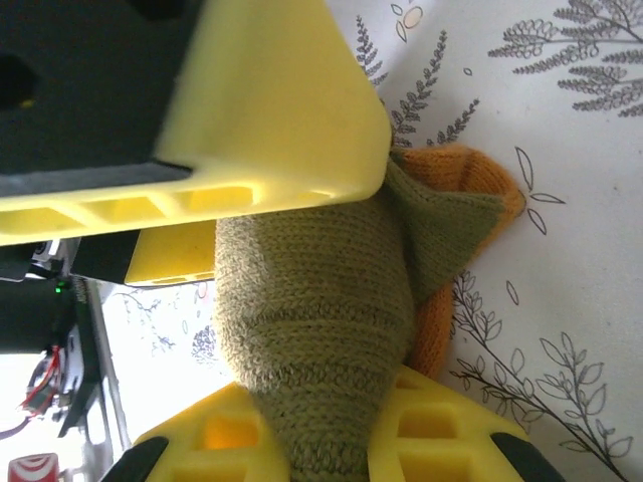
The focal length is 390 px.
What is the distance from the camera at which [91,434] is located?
25.8 centimetres

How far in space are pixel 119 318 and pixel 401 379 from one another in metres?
0.237

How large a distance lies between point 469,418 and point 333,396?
0.96 inches

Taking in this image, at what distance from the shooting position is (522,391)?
0.084 meters

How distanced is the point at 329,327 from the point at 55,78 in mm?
52

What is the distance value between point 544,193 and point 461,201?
20mm

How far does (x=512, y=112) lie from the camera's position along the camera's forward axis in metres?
0.097

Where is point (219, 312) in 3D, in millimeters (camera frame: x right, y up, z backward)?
(-21, -14, -78)

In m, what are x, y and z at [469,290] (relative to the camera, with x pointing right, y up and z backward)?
(0.036, -0.012, -0.096)

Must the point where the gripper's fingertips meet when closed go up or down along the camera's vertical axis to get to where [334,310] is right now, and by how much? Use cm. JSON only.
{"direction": "up", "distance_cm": 2.3}

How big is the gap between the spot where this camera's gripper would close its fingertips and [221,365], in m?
0.087

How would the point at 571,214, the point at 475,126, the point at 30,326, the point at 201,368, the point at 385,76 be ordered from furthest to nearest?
the point at 30,326 → the point at 201,368 → the point at 385,76 → the point at 475,126 → the point at 571,214

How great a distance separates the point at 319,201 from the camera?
0.063m

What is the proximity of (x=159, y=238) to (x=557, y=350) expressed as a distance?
0.353 ft

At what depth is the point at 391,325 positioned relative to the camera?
75 mm

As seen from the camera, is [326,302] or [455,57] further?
[455,57]

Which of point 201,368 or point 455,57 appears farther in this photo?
point 201,368

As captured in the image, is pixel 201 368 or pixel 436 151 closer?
pixel 436 151

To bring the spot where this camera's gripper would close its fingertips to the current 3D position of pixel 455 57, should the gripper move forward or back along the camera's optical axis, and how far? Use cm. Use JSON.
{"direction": "forward", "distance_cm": 1.9}

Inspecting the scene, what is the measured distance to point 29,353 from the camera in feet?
1.029

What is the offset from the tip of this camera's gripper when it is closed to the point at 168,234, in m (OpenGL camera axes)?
(-0.048, 0.038, -0.025)

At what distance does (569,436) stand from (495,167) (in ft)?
0.198

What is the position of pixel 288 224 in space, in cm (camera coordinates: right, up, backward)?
(-0.7, 0.3, -7.4)

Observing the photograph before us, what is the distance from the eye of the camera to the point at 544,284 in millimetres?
85

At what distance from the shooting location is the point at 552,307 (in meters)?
0.083

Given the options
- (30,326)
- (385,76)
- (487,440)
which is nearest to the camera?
(487,440)

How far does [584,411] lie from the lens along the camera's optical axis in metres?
0.076
